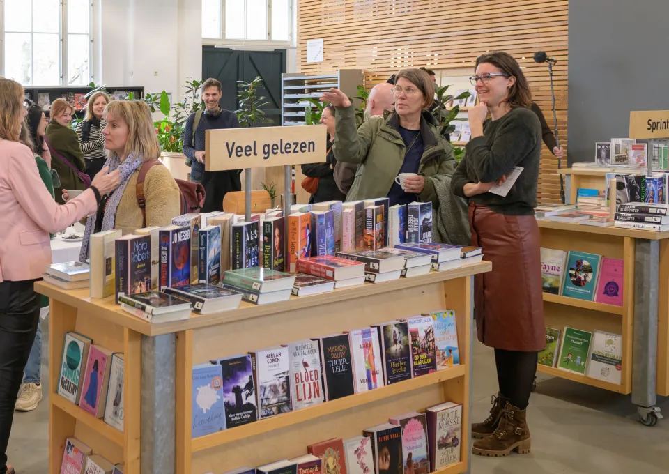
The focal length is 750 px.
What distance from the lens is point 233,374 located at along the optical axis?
2506mm

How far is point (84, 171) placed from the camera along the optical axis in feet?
23.9

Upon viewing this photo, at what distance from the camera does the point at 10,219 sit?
3061 mm

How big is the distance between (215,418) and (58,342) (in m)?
0.73

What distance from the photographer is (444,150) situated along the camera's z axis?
3682 mm

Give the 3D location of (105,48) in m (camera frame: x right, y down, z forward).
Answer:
(-3.79, -3.12, 12.37)

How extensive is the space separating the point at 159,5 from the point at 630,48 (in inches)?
320

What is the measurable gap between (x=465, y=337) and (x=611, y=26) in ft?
18.1

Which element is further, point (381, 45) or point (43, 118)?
point (381, 45)

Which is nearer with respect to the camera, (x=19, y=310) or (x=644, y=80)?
(x=19, y=310)

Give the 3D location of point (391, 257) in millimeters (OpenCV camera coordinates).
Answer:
(219, 78, 2850)

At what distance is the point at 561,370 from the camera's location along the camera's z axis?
4.46 metres

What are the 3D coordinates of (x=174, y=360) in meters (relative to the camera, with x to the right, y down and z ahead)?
(-0.50, 0.39, 2.33)

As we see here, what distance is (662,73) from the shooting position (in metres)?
7.25

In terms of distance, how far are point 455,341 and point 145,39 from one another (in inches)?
421

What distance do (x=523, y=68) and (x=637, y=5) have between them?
144 cm

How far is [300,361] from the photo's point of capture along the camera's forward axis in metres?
2.71

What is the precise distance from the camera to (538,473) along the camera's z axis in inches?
140

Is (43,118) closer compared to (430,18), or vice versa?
(43,118)

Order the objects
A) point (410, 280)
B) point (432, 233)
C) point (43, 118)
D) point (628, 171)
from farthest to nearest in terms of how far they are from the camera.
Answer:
1. point (628, 171)
2. point (43, 118)
3. point (432, 233)
4. point (410, 280)

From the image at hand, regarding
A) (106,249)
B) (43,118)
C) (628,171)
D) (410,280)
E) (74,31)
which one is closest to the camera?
(106,249)

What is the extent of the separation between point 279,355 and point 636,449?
7.25 feet

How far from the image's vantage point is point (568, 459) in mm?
3705
